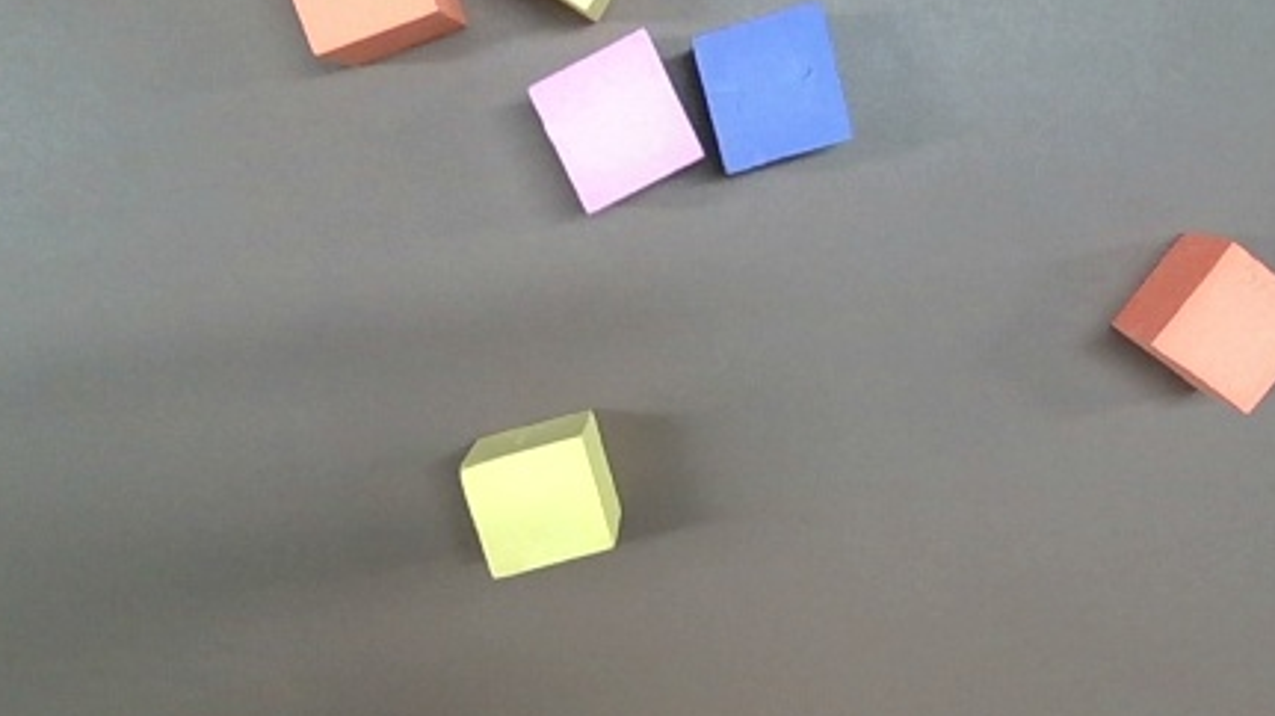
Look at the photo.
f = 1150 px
In pixel coordinates with the origin at the top-left and y increasing downward, which has the larger y value: the light pink block located at 610,107 or the orange block located at 1214,315?
Answer:
The orange block
In the camera image, the orange block located at 1214,315 is absent from which side of the light pink block located at 610,107: left or right?
Answer:
Left
After turning the image a quarter turn counterclockwise, would the orange block located at 1214,315 sit below or above the light pink block located at 610,107?
Answer:
Above
If the items were listed from top to bottom as they appear in the image, would the orange block located at 1214,315 come before the light pink block located at 610,107?
Answer:
No
